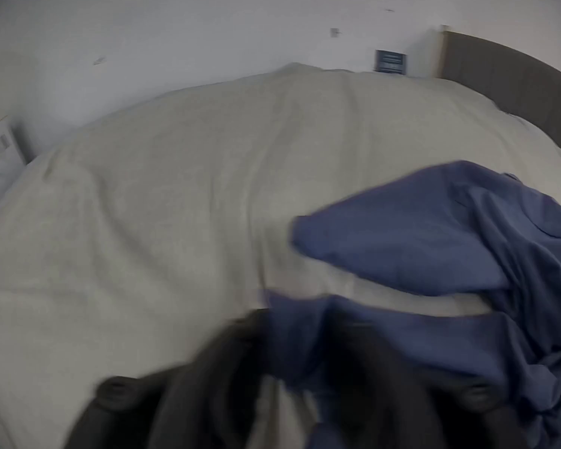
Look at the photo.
Operator: quick q: the point at column 337, row 70 farther from cam than the point at column 446, row 312? Answer yes or no.
Robot: Yes
Operator: Which is closer to where the photo was taken from, the point at column 187, row 322 or the point at column 185, row 124?
Robot: The point at column 187, row 322
Operator: what is distance of the point at column 188, row 156 to the camera
Robot: Roughly 24.9 cm
Operator: What's the camera depth reading for the point at column 468, row 237?
Robot: Roughly 12.6 cm
Operator: Report the depth value at the point at column 353, row 33.
Robot: Roughly 63.1 cm
